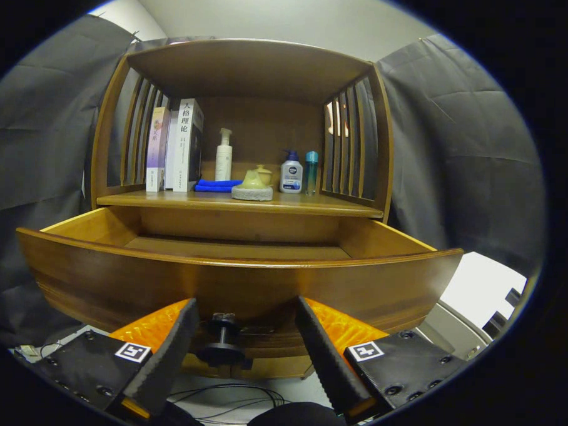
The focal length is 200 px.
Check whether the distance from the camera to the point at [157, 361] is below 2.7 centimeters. no
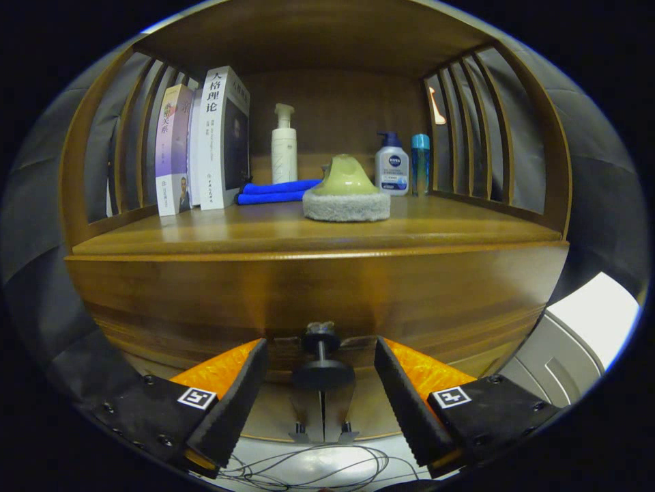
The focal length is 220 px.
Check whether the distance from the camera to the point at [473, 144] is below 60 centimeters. yes
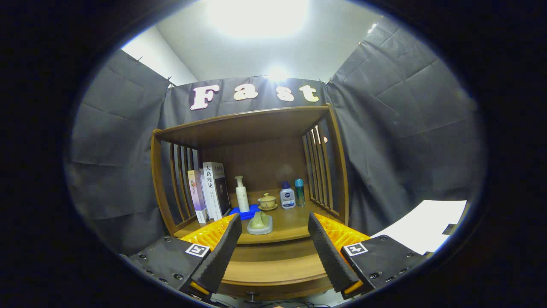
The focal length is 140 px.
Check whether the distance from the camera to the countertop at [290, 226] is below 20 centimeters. no
